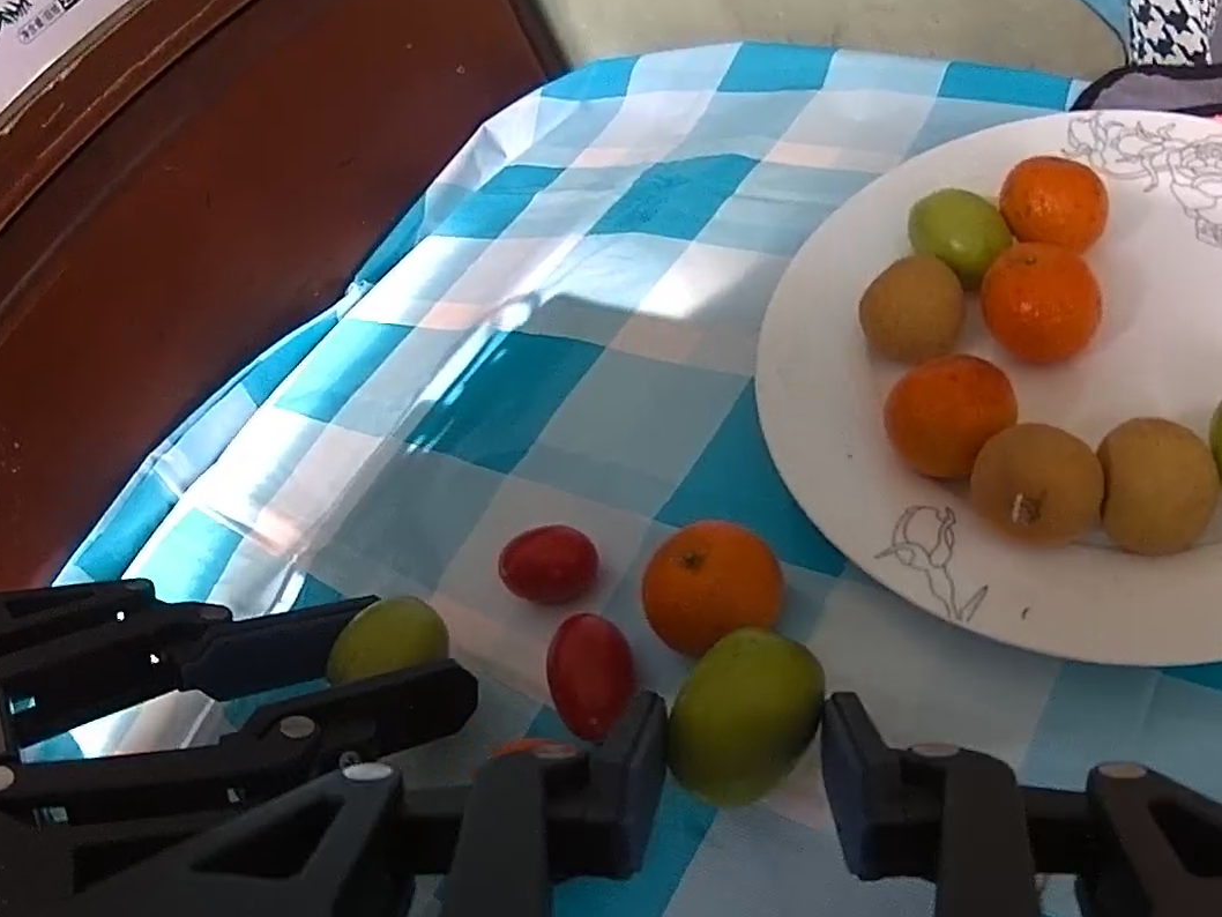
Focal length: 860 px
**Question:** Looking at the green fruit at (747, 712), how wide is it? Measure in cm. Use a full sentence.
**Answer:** A grasp on the green fruit at (747, 712) requires a jaw opening of about 2.3 centimeters.

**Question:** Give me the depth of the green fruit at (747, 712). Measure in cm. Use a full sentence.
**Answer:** From the viewpoint of this photo, the green fruit at (747, 712) is 13.6 centimeters away.

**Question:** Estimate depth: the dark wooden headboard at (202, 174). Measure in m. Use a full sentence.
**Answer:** In camera coordinates, the dark wooden headboard at (202, 174) has a depth of 0.300 meters.

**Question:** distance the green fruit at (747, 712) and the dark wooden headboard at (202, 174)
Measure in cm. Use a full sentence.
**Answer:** From the green fruit at (747, 712) to the dark wooden headboard at (202, 174) it is 33.6 centimeters.

